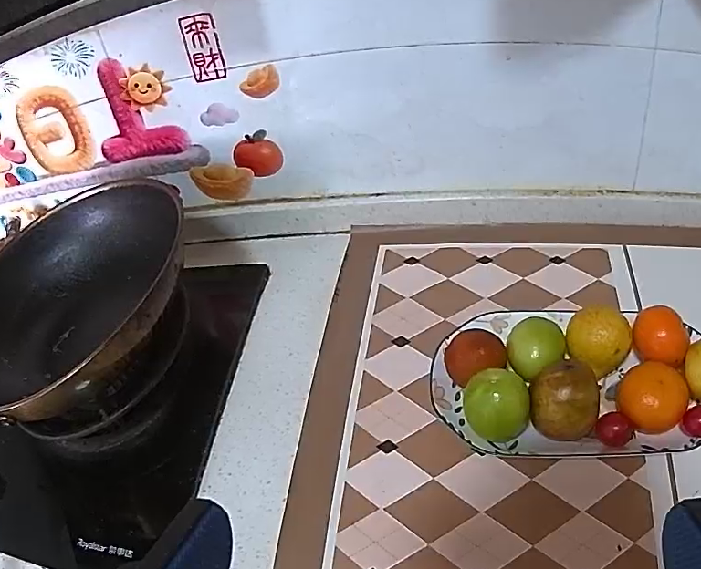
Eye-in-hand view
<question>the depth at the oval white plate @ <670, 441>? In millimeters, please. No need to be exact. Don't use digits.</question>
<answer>three hundred ninety-three millimetres</answer>
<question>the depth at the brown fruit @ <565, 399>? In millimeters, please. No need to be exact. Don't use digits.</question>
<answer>four hundred millimetres</answer>
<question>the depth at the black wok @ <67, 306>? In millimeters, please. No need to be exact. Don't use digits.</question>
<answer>six hundred millimetres</answer>
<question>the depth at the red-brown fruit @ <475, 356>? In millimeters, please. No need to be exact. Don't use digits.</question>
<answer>four hundred fifty-five millimetres</answer>
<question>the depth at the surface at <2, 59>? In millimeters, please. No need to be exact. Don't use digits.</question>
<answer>four hundred eighty-two millimetres</answer>
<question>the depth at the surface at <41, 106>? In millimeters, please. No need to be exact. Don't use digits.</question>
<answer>six hundred twenty-nine millimetres</answer>
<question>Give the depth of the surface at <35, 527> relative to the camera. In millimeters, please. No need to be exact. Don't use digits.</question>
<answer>four hundred seventy-one millimetres</answer>
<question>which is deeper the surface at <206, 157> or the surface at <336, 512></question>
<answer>the surface at <206, 157></answer>
